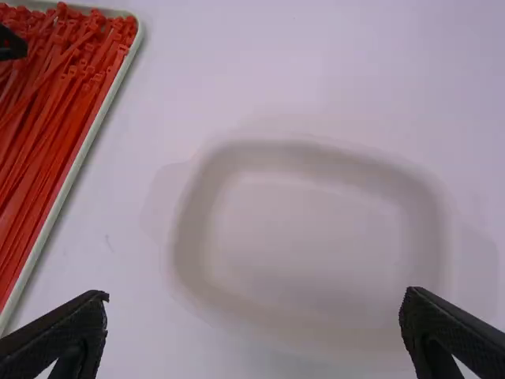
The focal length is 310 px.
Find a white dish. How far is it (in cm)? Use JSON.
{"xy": [305, 233], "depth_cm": 24.8}
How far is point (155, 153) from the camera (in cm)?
29.2
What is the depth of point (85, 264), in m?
0.264
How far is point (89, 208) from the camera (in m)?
0.281
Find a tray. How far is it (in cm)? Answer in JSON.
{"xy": [77, 163], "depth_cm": 28.9}
